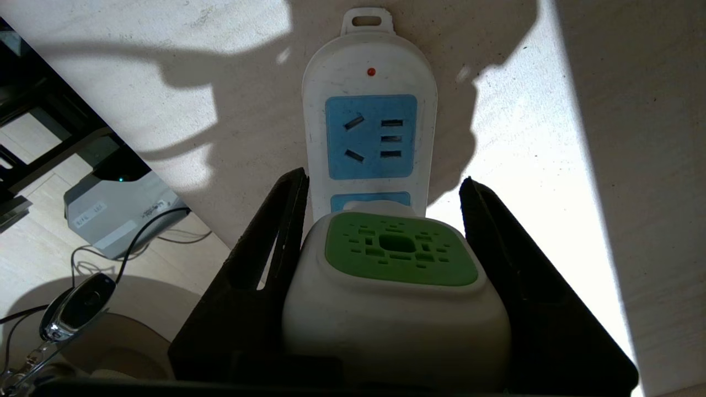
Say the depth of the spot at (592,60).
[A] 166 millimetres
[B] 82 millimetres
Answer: [A] 166 millimetres
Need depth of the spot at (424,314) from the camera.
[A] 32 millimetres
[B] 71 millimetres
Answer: [B] 71 millimetres
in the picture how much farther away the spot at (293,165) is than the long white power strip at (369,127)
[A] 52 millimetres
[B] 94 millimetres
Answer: [A] 52 millimetres
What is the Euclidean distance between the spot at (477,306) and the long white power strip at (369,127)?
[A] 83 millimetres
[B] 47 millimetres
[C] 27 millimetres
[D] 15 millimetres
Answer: [A] 83 millimetres
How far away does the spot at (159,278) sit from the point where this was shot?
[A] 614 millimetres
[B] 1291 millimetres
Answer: [B] 1291 millimetres
